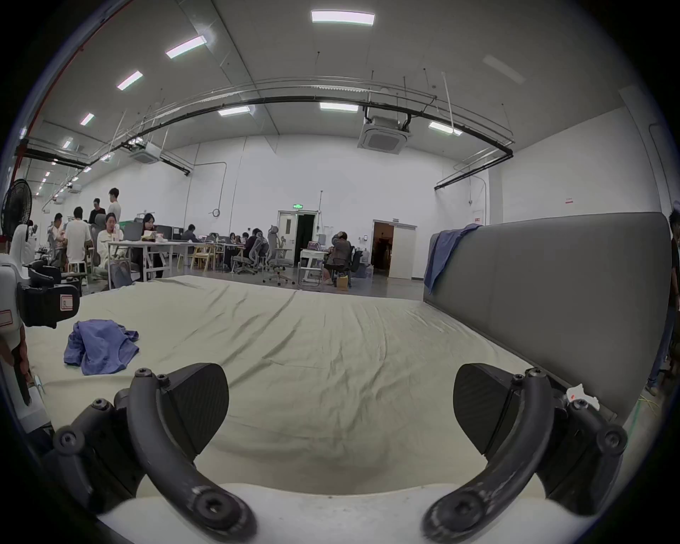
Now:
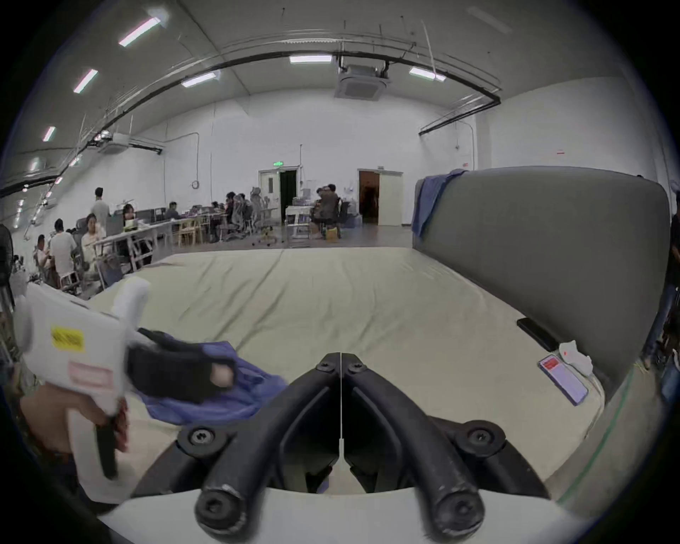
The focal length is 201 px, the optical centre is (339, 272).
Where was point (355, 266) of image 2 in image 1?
[367, 314]
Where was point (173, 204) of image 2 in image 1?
[192, 227]
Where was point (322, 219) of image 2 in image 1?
[334, 265]
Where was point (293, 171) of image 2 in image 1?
[312, 216]
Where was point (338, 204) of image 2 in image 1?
[351, 252]
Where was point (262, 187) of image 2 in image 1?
[280, 227]
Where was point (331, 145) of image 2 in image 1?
[350, 194]
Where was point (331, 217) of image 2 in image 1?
[344, 265]
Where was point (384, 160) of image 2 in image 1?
[399, 213]
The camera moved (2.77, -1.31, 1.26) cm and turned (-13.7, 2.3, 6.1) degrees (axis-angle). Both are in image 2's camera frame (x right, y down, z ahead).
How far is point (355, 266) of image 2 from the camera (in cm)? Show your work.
Match in image 1: (367, 314)
Lens distortion: small
Without the rotation = (367, 314) rotated by (13.7, -2.3, -6.1) degrees = (360, 263)
Disparity in x = 360 − 355 = 5 px, too small to triangulate
Depth ≈ 99.1 cm
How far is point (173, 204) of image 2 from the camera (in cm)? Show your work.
Match in image 1: (192, 227)
Lens distortion: too large to triangulate
Depth ≈ 399.4 cm
